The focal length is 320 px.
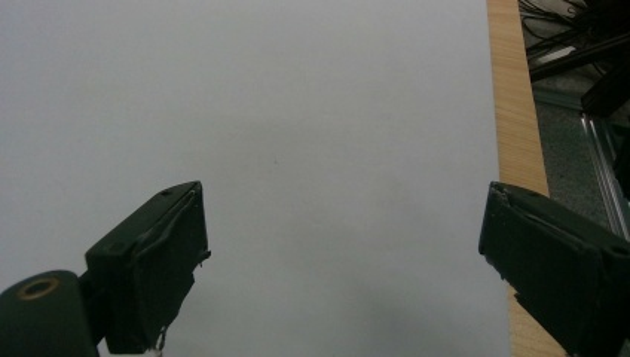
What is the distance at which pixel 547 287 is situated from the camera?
0.07 meters

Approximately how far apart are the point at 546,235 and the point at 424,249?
85 millimetres

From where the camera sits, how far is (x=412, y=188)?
0.554 feet

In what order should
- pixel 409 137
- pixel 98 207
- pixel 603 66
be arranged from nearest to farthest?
pixel 98 207 < pixel 409 137 < pixel 603 66

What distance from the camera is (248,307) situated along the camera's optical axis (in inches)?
5.30

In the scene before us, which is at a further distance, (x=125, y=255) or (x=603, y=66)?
(x=603, y=66)

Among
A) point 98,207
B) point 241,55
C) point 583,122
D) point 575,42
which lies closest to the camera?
point 98,207

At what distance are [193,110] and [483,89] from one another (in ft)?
0.61

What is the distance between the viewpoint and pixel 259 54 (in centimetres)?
21.7

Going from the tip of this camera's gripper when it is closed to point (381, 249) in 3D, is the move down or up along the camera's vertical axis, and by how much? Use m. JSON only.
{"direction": "down", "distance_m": 0.024}

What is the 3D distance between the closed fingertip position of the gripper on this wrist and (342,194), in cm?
5.3

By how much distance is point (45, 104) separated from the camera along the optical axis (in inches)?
7.26

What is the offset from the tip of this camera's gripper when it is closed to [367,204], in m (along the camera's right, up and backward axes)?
(0.018, -0.004, -0.050)

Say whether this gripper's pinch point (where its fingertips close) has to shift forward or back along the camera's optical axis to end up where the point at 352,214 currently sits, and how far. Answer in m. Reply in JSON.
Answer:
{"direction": "forward", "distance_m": 0.047}

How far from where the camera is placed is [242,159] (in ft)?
0.56

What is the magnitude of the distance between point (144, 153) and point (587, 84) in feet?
5.55

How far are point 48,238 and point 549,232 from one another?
187 mm

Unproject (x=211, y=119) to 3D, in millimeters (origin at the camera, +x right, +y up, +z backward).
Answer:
(-58, 34, -184)

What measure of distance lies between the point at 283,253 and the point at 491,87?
0.18 meters

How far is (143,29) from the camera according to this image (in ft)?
0.74

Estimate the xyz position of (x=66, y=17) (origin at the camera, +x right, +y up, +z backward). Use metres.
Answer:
(-0.176, 0.115, -0.228)

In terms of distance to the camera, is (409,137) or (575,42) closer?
(409,137)

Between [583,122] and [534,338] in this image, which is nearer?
[534,338]

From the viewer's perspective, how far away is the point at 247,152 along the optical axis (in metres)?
0.17

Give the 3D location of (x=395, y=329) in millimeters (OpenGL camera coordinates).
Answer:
(34, -62, -133)

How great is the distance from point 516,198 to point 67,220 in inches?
7.08

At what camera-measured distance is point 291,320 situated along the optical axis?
13.3 cm
